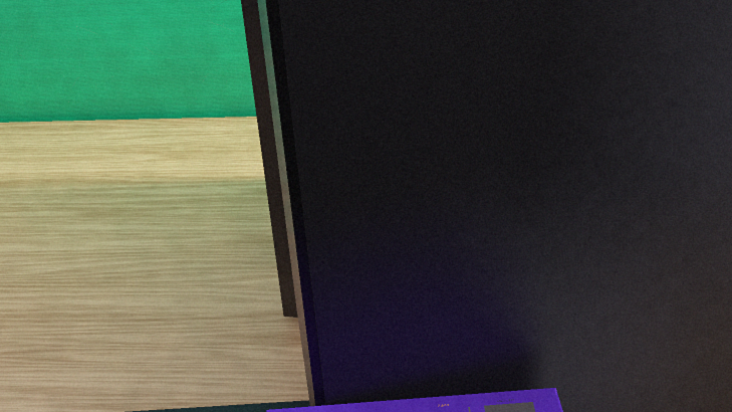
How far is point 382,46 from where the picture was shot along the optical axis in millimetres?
274

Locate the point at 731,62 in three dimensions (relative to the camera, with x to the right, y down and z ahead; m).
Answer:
(0.111, -0.043, 0.292)

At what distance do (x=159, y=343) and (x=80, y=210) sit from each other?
0.734 ft

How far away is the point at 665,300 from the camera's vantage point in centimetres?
33.1

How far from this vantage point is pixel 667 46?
0.286m

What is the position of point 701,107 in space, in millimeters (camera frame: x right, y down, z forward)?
(103, -30, 297)

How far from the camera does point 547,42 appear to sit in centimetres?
28.0

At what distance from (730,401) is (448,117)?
6.45 inches

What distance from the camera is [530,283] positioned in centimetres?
31.9

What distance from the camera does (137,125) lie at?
99.4 centimetres

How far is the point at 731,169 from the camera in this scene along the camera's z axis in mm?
310

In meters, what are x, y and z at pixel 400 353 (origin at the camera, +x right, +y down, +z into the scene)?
(0.011, 0.049, 0.325)

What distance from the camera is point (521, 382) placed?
1.110 feet

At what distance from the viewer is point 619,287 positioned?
1.067 feet
